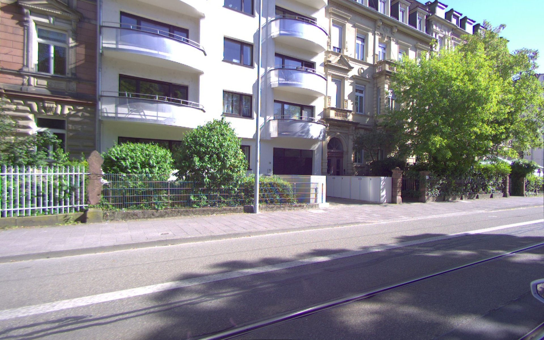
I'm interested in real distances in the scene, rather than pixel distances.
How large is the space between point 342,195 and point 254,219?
349 inches

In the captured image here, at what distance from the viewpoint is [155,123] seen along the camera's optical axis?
1383 cm

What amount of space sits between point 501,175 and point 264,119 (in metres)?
18.1

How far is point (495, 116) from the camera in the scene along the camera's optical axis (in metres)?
15.1

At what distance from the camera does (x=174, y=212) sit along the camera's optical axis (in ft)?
28.8

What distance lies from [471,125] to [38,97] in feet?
75.4

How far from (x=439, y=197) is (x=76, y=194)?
57.7 feet

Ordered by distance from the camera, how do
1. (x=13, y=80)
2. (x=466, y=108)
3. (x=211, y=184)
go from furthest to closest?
(x=466, y=108), (x=13, y=80), (x=211, y=184)

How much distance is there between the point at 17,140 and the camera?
10392 mm

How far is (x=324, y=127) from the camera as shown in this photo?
19.1 m

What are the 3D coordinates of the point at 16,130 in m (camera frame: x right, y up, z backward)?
(-10.41, 1.61, -11.24)

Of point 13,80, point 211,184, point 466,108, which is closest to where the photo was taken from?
point 211,184

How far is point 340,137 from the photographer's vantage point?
2034 cm

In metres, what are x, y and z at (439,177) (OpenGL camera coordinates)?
(9.85, -0.34, -16.62)

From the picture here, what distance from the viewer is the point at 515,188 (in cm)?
2219

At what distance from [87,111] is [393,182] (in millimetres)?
14807

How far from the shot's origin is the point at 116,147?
420 inches

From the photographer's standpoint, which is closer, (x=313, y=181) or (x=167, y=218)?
(x=167, y=218)

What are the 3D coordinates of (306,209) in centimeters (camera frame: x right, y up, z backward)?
(126, -136, -1068)

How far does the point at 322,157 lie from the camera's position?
753 inches

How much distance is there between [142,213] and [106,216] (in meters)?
0.93

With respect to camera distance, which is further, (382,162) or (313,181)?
(382,162)

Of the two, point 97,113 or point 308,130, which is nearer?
point 97,113
